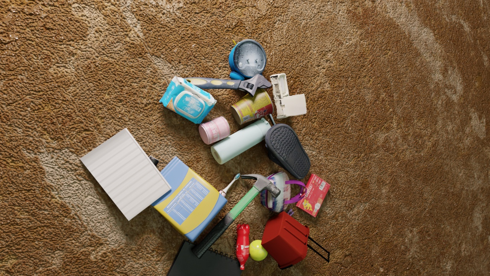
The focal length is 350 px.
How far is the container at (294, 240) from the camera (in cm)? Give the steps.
Edge pixels: (284, 212), (328, 262)
True size parallel to the image plane ≈ 21.8 cm
Size in pixels = √((328 − 284)² + (262 − 212)²) = 67 px
Depth = focal length × true size ÷ size in pixels = 350 × 21.8 ÷ 67 = 113.9 cm
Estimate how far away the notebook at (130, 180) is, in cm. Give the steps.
Edge pixels: (102, 143), (150, 205)
True size parallel to the image plane ≈ 21.3 cm
Size in pixels = √((150 − 102)² + (205 − 143)²) = 78 px
Depth = focal length × true size ÷ size in pixels = 350 × 21.3 ÷ 78 = 95.6 cm
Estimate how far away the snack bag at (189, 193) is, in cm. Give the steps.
Edge pixels: (160, 171), (214, 217)
True size parallel to the image plane ≈ 20.5 cm
Size in pixels = √((214 − 160)² + (217 − 171)²) = 71 px
Depth = focal length × true size ÷ size in pixels = 350 × 20.5 ÷ 71 = 101.1 cm
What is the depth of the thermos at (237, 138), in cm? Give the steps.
Edge pixels: (213, 157), (269, 124)
True size parallel to the image plane ≈ 20.6 cm
Size in pixels = √((269 − 213)² + (157 − 124)²) = 65 px
Depth = focal length × true size ÷ size in pixels = 350 × 20.6 ÷ 65 = 110.9 cm
